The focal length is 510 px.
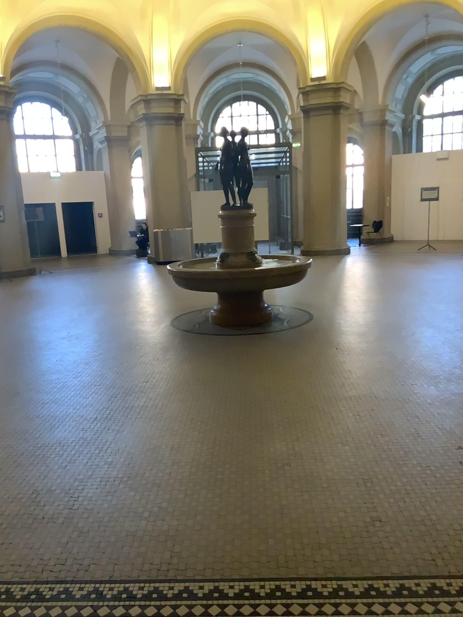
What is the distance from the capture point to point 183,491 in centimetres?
279

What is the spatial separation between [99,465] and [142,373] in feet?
5.68

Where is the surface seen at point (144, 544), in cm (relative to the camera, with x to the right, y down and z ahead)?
(-40, 112, 236)

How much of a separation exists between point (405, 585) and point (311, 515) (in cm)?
57

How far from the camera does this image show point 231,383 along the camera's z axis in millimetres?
4484

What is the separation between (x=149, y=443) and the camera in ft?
11.1

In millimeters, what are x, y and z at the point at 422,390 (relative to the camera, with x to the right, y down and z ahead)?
(1523, 706, 4070)

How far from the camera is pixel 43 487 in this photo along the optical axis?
2902mm

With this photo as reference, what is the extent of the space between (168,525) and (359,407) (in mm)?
1846

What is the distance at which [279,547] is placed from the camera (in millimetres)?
2303

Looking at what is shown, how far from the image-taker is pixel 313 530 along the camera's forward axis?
241 centimetres

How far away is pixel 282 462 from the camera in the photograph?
3057 mm

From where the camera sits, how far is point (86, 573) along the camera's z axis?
7.14ft

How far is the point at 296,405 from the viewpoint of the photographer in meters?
3.93

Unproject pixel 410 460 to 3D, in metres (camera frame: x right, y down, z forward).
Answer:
(1.05, 0.93, 2.99)

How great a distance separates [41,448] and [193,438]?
100 centimetres
